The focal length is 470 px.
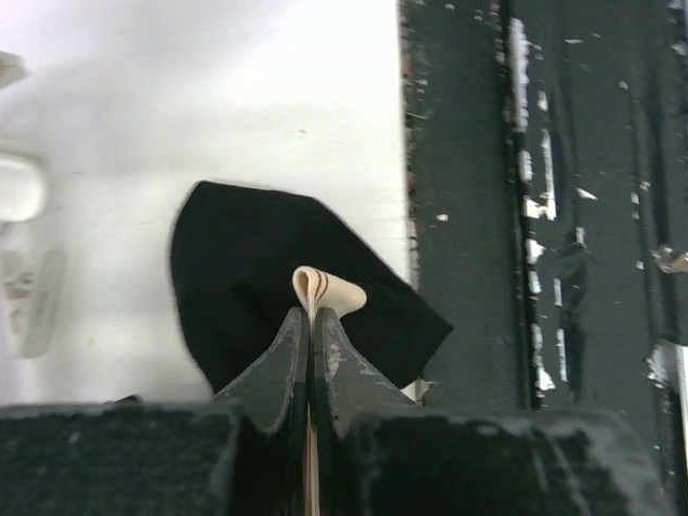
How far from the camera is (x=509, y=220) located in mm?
205

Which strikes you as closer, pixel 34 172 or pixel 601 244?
pixel 34 172

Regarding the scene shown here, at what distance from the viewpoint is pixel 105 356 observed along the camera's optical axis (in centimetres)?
21.4

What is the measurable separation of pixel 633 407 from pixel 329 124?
6.41 inches

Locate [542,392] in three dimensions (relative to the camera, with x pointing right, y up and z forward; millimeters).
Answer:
(75, -51, 179)

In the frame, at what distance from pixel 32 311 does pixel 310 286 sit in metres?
0.168

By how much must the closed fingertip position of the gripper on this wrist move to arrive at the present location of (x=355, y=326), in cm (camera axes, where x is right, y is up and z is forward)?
(1.4, -0.9, 4.0)

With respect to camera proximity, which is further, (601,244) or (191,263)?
(191,263)

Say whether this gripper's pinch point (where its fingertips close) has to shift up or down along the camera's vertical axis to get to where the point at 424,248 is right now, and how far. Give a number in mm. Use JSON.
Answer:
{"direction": "up", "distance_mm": 23}

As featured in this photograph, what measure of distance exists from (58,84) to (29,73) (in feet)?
0.068

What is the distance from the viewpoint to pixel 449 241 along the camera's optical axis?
0.208m

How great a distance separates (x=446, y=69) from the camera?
215 millimetres

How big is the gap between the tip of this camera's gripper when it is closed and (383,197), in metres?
0.072

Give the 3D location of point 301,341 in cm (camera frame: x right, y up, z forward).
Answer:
(-1.0, -2.0, 11.0)

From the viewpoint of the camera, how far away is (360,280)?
0.628 feet

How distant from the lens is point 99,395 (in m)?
0.213

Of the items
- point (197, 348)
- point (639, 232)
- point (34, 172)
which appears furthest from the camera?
point (197, 348)

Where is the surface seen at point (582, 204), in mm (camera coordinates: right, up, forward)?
(91, 20, 182)

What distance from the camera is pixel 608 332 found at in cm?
17.7

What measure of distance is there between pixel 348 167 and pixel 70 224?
5.59 inches

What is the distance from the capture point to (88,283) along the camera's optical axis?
21.9cm

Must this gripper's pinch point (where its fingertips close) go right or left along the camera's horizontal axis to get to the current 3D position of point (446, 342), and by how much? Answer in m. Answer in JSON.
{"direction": "right", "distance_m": 0.054}

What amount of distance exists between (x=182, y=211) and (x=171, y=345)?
62 mm

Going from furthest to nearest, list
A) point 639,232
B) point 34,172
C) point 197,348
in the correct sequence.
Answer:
point 197,348 > point 639,232 > point 34,172

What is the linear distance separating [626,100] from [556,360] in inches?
4.07

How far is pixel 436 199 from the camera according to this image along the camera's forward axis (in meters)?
0.210
